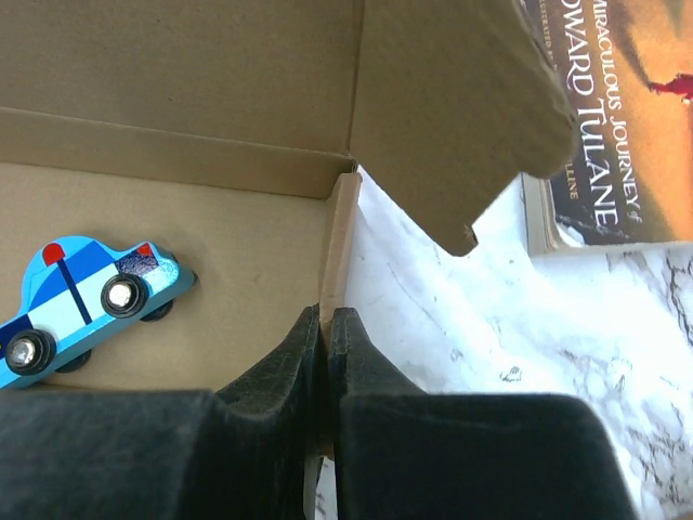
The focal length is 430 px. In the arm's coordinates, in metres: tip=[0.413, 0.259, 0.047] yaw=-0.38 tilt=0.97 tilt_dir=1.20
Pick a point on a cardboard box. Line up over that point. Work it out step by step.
Cardboard box: at (200, 129)
Where the gripper would land: (332, 312)
Offset right in the picture ≈ -0.041 m
Offset up in the picture ≈ 0.061 m
Picture right, in the arm's axes = (cos(yaw), sin(yaw)) = (cos(-0.38), sin(-0.38)) = (0.929, -0.371)
Picture up, in the arm's axes = (-sin(yaw), cos(yaw)) = (0.371, 0.929)
Move = offset right × picture right + offset up × picture up = -0.041 × (0.929, -0.371) + 0.061 × (0.371, 0.929) = (-0.015, 0.072) m
Target = tip + move = (0.413, 0.259) + (-0.015, 0.072) = (0.398, 0.331) m
Distance to move = √((-0.015)² + 0.072²) = 0.074 m
Lined up already (within 0.02 m)? 0.074 ≥ 0.02, so no
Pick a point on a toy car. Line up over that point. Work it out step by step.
Toy car: at (85, 289)
Where the gripper would land: (332, 312)
Offset right in the picture ≈ -0.090 m
Offset up in the picture ≈ 0.010 m
Picture right, in the arm's axes = (cos(yaw), sin(yaw)) = (cos(-0.38), sin(-0.38)) = (0.929, -0.371)
Picture up, in the arm's axes = (-sin(yaw), cos(yaw)) = (0.371, 0.929)
Move = offset right × picture right + offset up × picture up = -0.090 × (0.929, -0.371) + 0.010 × (0.371, 0.929) = (-0.080, 0.043) m
Target = tip + move = (0.413, 0.259) + (-0.080, 0.043) = (0.333, 0.302) m
Distance to move = √((-0.080)² + 0.043²) = 0.091 m
Lined up already (within 0.02 m)? 0.091 ≥ 0.02, so no
